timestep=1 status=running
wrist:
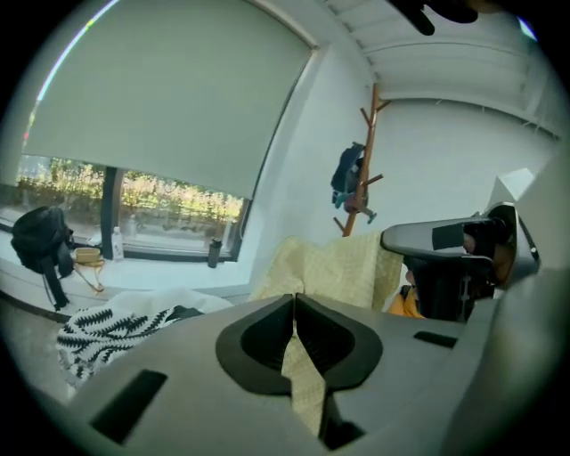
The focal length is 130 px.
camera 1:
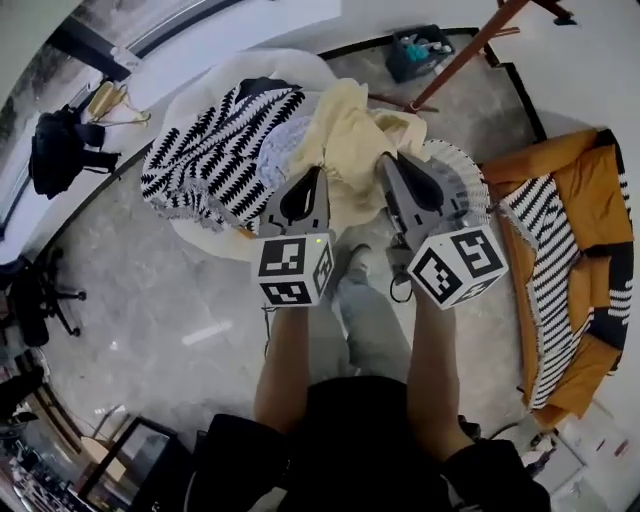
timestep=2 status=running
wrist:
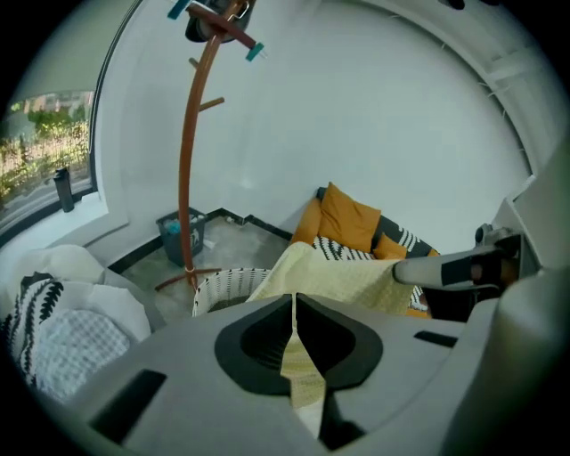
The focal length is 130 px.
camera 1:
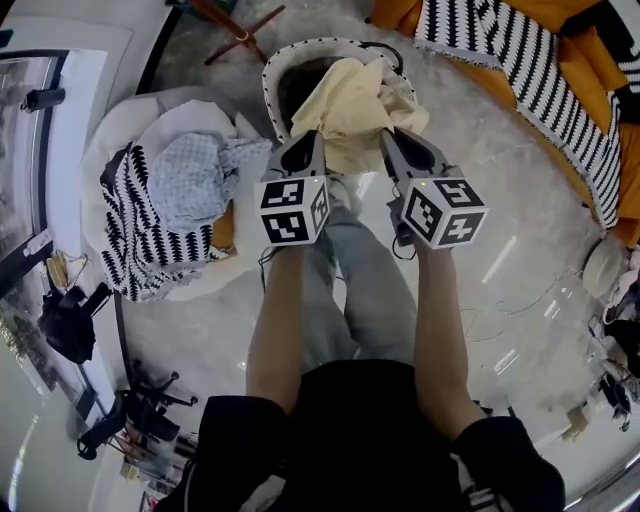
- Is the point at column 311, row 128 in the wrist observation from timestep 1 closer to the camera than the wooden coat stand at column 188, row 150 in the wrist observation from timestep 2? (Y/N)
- N.
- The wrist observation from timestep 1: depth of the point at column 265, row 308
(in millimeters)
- 80 millimetres.
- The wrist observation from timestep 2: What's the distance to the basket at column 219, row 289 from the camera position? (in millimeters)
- 394 millimetres.
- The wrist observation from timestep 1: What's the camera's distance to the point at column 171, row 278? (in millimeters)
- 586 millimetres.
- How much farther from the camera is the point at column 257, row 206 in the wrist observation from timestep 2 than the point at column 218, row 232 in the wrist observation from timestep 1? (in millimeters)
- 278 millimetres.
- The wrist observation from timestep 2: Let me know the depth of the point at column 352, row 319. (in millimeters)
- 62 millimetres.
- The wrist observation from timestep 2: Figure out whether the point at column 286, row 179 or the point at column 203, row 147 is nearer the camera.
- The point at column 203, row 147.
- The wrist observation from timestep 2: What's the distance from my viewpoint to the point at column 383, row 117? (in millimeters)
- 732 millimetres.
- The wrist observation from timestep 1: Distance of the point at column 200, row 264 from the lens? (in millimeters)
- 825 millimetres.
